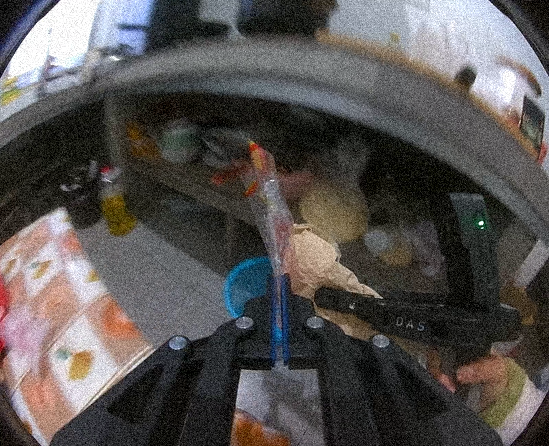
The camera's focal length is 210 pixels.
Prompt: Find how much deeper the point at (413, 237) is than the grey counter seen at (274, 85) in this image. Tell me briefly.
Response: Something like 6 in.

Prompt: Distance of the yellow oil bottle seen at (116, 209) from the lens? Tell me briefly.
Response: About 31 in.

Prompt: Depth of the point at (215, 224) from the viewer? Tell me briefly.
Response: About 40 in from the camera.

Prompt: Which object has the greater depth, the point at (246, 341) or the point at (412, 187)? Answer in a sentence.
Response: The point at (412, 187) is farther.

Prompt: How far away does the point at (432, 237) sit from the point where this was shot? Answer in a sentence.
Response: It's roughly 17 in from the lens.

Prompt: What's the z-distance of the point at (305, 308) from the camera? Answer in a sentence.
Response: It's roughly 3 in from the lens.

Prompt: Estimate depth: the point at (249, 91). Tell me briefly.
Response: About 13 in from the camera.

